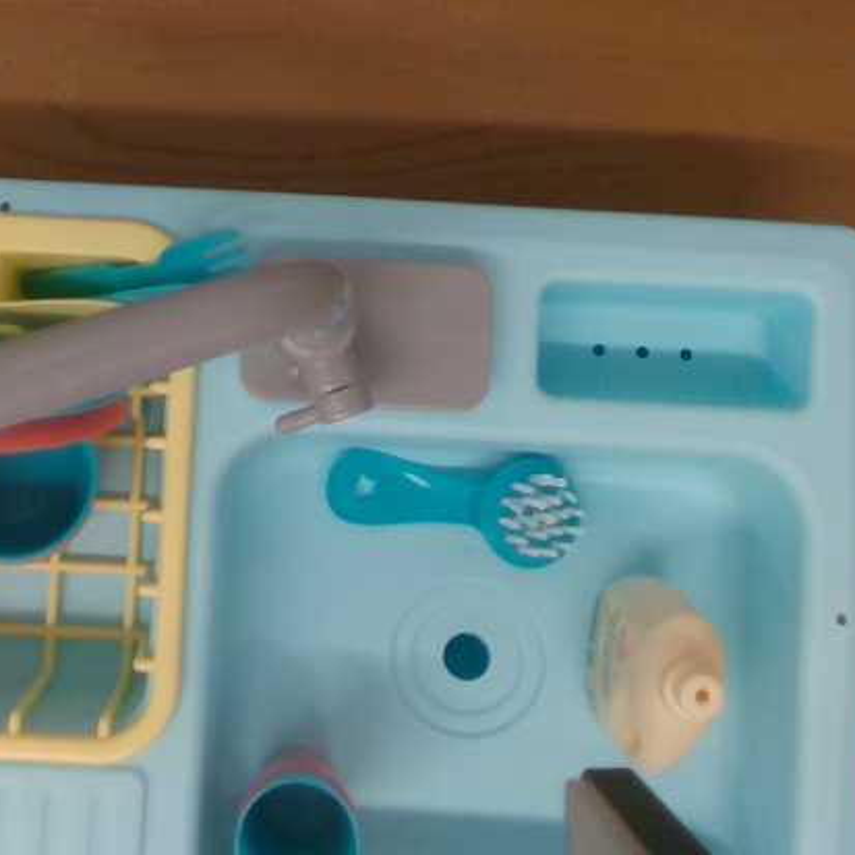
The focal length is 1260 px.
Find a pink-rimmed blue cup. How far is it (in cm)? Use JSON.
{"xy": [299, 810], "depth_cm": 46.7}
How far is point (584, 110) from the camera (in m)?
0.53
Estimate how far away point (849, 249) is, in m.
0.43
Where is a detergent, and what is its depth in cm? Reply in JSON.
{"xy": [653, 673], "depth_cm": 40.6}
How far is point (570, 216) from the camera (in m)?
0.43
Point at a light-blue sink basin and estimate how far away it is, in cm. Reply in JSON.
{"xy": [292, 690], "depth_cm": 48.4}
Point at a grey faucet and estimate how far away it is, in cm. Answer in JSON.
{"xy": [32, 379], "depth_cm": 25.8}
